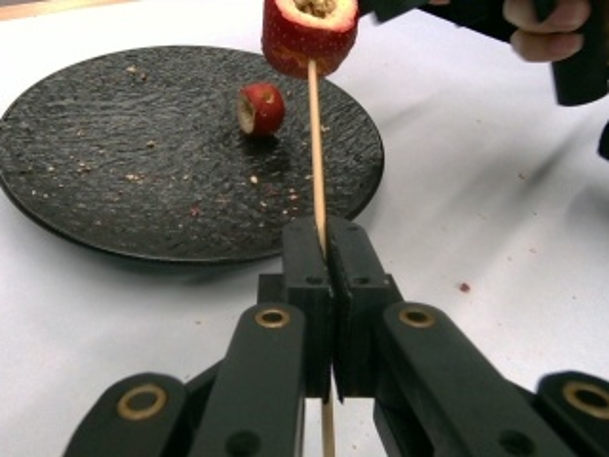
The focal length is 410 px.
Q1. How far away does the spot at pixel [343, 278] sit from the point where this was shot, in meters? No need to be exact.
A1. About 0.08 meters

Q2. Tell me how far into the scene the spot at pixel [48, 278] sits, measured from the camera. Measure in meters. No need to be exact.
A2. About 0.17 meters

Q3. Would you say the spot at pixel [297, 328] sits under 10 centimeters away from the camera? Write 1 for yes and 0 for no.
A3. 1

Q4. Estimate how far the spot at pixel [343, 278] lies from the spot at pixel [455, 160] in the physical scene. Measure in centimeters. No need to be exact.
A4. About 23 centimeters

